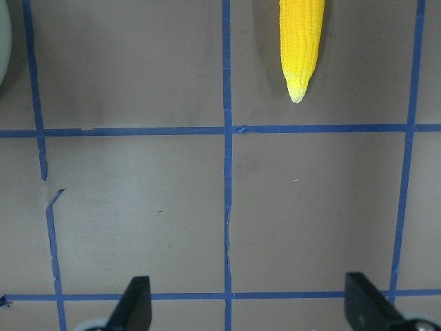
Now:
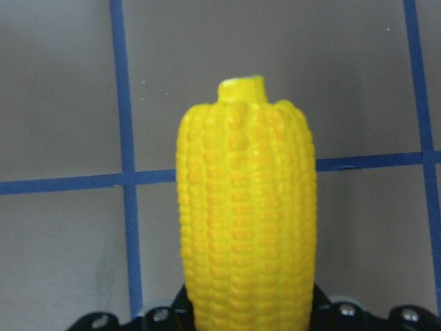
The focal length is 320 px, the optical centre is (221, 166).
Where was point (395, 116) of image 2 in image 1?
out of view
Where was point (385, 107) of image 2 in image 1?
out of view
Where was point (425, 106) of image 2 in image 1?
out of view
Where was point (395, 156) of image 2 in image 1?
out of view
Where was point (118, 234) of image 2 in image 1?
out of view
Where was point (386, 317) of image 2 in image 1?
on the gripper
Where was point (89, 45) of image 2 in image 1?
out of view
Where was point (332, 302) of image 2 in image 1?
on the gripper
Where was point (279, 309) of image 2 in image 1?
moved
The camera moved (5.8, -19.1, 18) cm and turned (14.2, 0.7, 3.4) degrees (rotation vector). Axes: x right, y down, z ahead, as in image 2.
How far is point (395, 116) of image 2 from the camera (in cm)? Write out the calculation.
In image 1: out of view, so can't triangulate
Estimated depth: about 25.1 cm
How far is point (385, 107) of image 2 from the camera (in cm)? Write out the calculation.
In image 1: out of view, so can't triangulate
Estimated depth: about 25.1 cm
